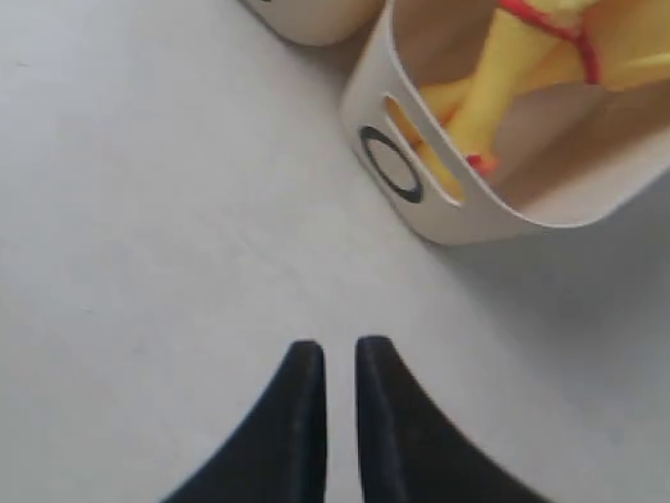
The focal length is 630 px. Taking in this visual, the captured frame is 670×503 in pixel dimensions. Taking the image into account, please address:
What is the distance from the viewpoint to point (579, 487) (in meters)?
0.489

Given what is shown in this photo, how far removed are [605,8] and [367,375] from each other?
0.336 m

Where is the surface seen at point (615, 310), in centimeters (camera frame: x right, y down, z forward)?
(22.8, 4.7, 51.8)

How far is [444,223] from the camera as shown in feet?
1.370

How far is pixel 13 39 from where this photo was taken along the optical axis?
1.410 feet

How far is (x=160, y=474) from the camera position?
16.38 inches

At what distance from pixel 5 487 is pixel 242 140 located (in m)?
0.268

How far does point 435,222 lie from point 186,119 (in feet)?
0.632

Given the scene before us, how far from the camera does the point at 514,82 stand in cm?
37.5

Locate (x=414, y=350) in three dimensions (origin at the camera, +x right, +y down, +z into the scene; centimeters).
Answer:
(5.9, 7.3, 47.2)

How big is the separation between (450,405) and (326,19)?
29.1 centimetres

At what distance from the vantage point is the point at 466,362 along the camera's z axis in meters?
0.480

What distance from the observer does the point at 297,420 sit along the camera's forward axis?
0.089 m

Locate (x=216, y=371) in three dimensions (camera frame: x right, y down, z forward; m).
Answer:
(-0.080, 0.081, 0.434)

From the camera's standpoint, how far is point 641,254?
0.531 metres

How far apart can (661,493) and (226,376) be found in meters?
0.351

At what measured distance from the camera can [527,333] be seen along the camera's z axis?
19.54 inches

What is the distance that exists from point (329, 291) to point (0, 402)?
0.221 meters
